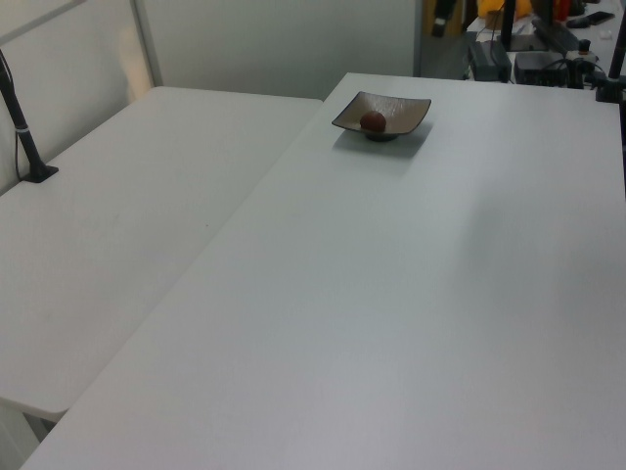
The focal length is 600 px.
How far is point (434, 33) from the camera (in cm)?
108.8
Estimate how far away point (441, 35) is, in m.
1.091
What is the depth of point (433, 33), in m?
1.093
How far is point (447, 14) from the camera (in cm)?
104.0
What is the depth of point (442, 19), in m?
1.065
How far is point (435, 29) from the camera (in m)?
1.081
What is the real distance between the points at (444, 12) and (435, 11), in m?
0.015
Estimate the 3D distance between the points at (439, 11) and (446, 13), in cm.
1.3
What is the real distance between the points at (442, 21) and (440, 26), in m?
0.011
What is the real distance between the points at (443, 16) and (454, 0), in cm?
3.9
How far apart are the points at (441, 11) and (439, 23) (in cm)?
3.2
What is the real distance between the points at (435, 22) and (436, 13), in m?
0.035
